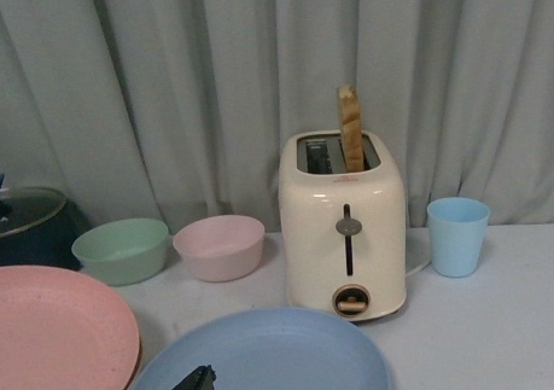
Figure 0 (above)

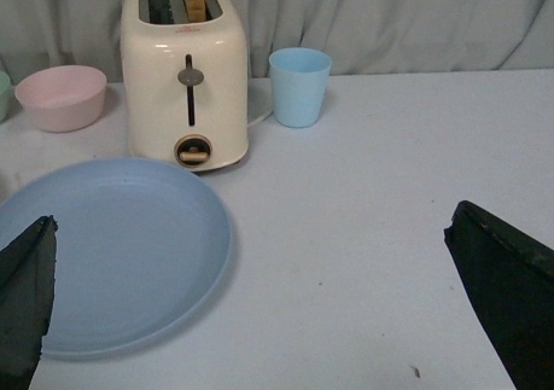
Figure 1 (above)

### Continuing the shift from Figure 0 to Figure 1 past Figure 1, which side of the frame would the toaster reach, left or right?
left

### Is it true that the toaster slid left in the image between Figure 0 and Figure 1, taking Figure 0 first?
yes

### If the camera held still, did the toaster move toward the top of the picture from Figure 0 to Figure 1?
yes

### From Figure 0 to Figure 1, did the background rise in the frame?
yes

